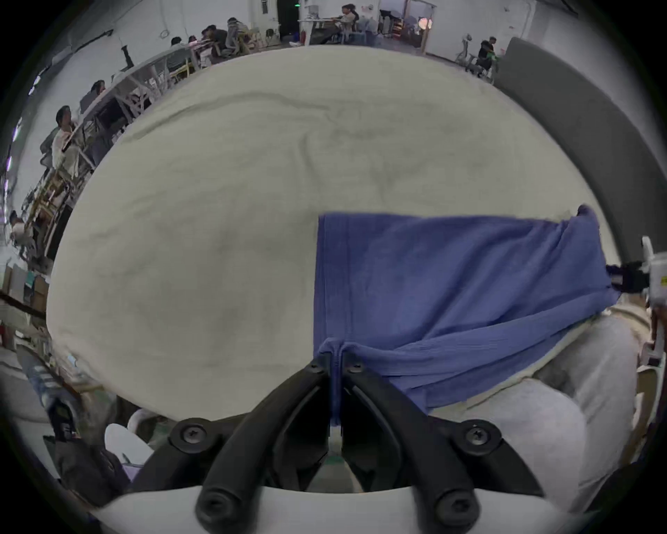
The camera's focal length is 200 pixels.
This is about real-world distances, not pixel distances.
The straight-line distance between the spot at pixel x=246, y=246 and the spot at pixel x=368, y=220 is 11.4 cm.
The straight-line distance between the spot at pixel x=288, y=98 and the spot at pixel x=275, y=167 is 21.6 cm.
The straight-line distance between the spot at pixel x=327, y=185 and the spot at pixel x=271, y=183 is 6.0 cm.
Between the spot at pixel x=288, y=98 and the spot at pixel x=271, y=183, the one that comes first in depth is the spot at pixel x=271, y=183.
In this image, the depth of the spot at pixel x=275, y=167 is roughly 20.1 cm.
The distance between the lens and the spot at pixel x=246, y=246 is 16.5 cm.
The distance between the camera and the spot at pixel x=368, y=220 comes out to 17.8 cm.
